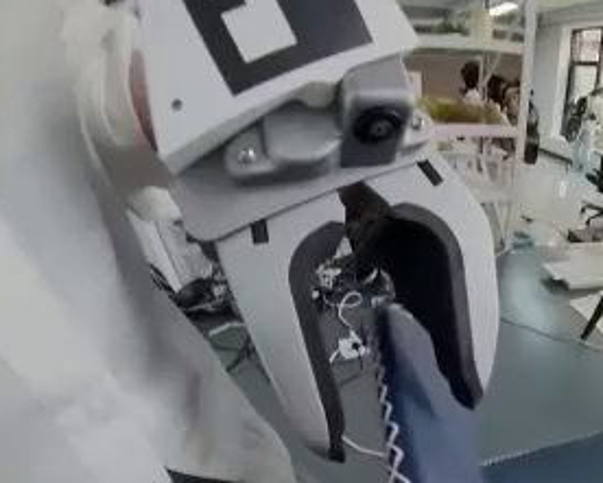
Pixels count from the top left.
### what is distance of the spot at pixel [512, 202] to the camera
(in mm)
1766

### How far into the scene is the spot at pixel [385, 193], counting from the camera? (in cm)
14.4

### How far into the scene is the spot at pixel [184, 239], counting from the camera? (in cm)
221.3

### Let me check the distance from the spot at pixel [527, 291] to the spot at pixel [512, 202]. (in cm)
60.8

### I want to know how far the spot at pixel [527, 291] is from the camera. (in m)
1.451

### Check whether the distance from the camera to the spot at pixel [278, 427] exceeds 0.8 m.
Yes.

